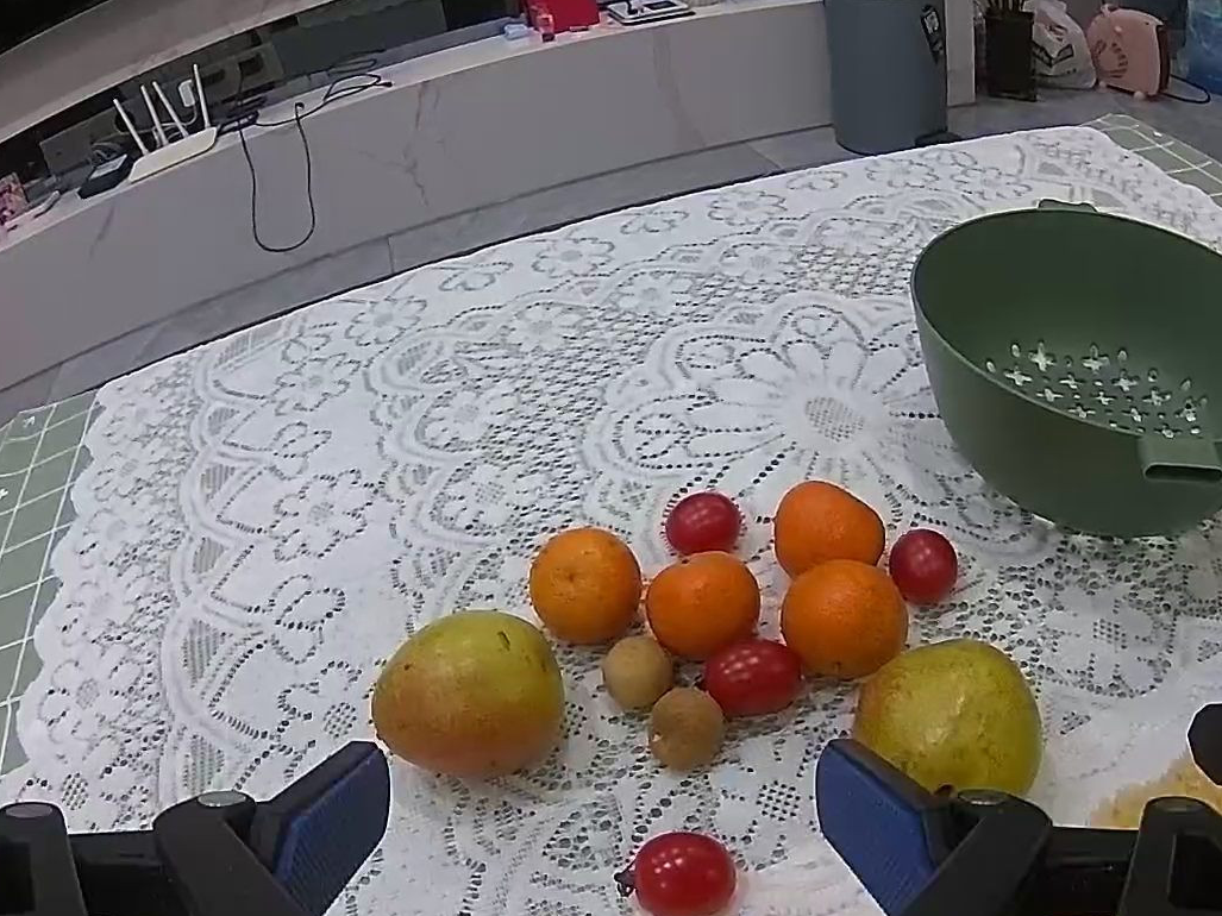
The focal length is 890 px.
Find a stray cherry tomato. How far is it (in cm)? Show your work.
Location: (751, 676)
Edge pixels: (701, 682), (801, 672)
Apparent size = sqrt((801 - 701)^2 + (682 - 672)^2) = 100 px
True size: about 3.7 cm
Depth = focal length * true size / apparent size = 890 * 3.7 / 100 = 32.9 cm
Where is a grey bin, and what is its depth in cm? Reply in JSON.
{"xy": [883, 5], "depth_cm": 143.6}
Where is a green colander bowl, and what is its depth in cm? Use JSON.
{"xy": [1115, 370], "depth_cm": 42.8}
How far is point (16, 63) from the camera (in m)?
1.44
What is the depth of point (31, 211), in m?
1.63
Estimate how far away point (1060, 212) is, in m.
0.41
